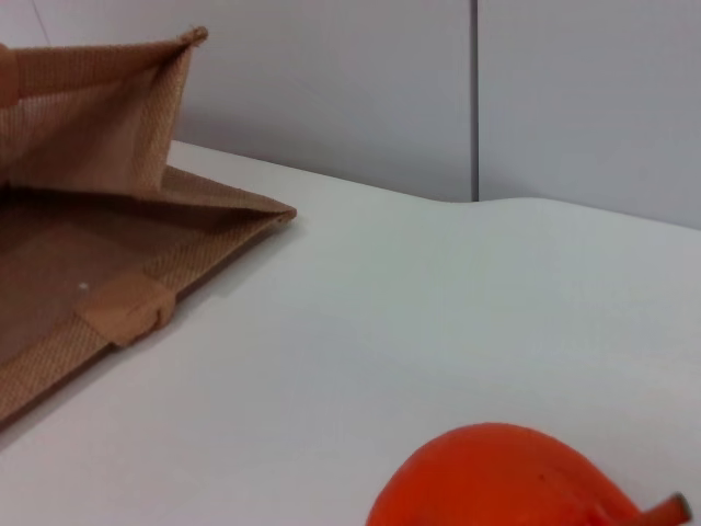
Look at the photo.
1. how far between point (536,403) and point (253,225)
In cm, please.
~20.4 cm
2. Estimate the camera's range to point (54,33). In cm, please.
~56.0 cm
3. distance camera point (552,333)
In cm, please.
~31.9 cm
4. What is the depth value of point (283,118), in cm?
~47.5 cm
